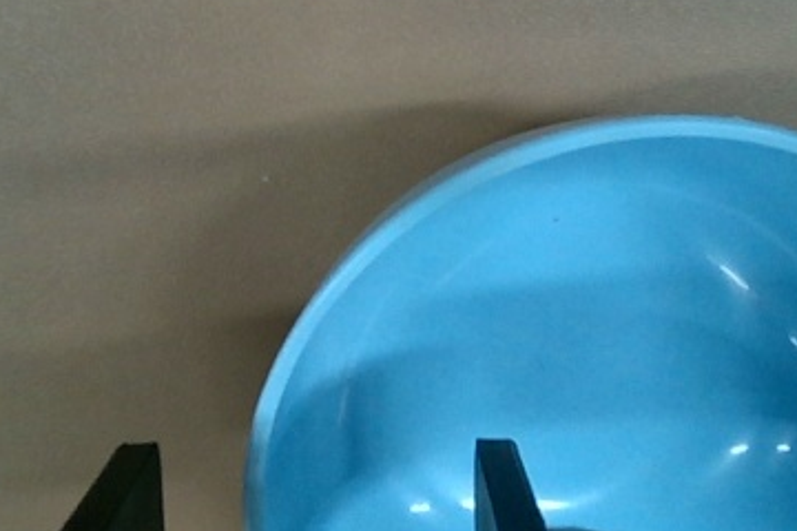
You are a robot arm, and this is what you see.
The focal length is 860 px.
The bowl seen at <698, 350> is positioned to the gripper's right.
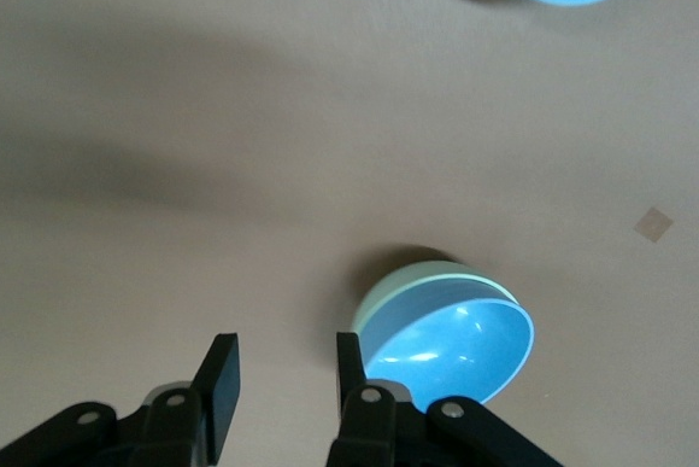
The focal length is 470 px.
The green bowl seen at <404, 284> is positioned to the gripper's right.
